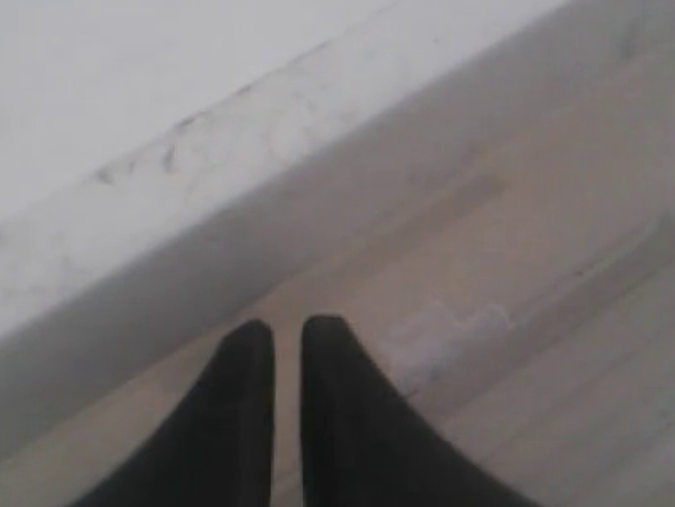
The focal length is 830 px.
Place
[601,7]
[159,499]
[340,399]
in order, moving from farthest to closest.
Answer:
[601,7] > [340,399] > [159,499]

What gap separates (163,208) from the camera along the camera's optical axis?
100 mm

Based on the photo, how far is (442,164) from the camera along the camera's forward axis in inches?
4.70

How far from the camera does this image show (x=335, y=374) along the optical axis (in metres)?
0.10

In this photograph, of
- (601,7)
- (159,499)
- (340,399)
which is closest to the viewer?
(159,499)

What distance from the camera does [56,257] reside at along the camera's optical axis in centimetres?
9.7

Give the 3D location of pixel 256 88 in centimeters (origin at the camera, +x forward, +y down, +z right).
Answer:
(10.9, -2.2, -1.1)

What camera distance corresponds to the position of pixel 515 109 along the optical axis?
121 mm

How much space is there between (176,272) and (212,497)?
3.8cm

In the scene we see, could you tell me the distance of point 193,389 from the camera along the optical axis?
94 mm

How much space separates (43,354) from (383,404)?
0.04 m

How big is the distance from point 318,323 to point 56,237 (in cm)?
3.8

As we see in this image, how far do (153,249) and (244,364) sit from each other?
0.02m

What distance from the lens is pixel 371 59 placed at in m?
0.11

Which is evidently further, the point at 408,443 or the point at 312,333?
the point at 312,333

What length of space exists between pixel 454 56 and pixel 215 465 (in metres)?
0.06

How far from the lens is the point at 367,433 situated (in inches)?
3.38

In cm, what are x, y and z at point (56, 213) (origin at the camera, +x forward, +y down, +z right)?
(10.1, -0.5, -3.5)

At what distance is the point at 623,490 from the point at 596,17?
163 mm

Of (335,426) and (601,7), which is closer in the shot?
(335,426)

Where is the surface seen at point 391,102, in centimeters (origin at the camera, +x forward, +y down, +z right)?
(10.8, -2.0, 0.7)

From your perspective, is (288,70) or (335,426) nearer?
(335,426)

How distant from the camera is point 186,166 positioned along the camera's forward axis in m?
0.10
